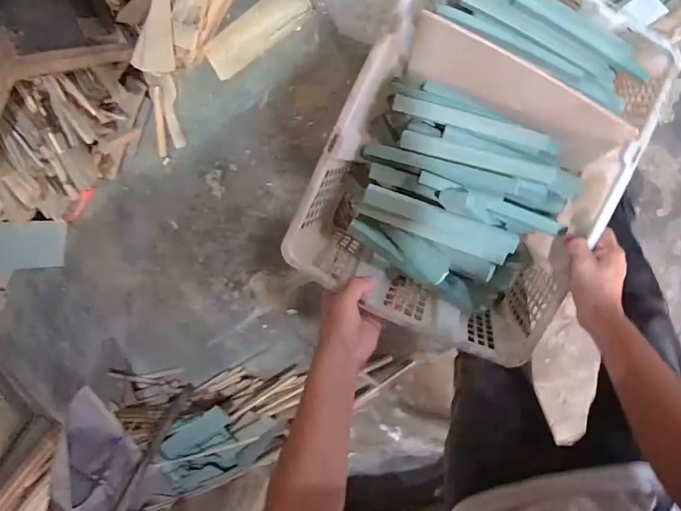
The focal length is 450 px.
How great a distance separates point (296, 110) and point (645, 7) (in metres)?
0.88

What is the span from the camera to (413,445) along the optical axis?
5.265 ft

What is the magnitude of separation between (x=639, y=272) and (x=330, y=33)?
0.86 meters

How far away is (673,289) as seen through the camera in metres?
1.06

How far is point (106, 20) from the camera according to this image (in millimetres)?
913

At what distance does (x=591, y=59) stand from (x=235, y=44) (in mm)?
861

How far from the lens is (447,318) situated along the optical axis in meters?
0.58

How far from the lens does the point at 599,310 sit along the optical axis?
0.44 meters

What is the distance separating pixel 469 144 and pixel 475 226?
105 mm

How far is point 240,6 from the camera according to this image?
99.7 centimetres

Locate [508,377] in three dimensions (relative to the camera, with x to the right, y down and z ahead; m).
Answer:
(0.259, 0.199, 0.668)

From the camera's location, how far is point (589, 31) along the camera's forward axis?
459 millimetres

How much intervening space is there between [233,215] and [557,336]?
1015 mm

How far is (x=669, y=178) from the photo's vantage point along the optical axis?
916mm

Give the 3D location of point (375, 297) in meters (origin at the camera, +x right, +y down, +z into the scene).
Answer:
(0.043, 0.052, 0.560)

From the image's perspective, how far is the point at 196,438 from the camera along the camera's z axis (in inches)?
61.90

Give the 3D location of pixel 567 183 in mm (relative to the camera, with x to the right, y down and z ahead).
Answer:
(298, -94, 541)
